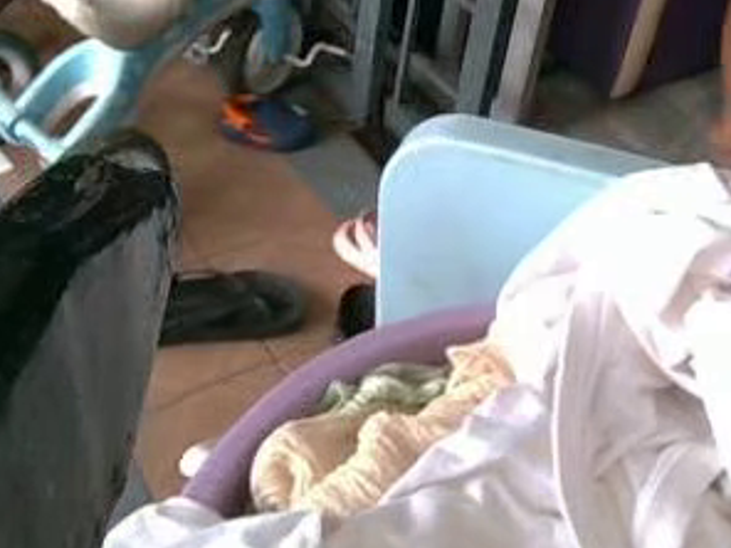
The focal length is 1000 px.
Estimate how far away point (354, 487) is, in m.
0.325
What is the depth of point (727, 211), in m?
0.412
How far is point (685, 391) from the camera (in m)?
0.379
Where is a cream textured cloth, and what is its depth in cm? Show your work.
Pixel: (329, 465)
Edges: (252, 498), (507, 384)
Span in the image = sqrt((507 - 252)^2 + (498 - 384)^2) = 279 px
Actual span ≈ 10.6 cm
Depth = focal length * actual span / span in the image = 1000 * 10.6 / 279 = 38.0 cm
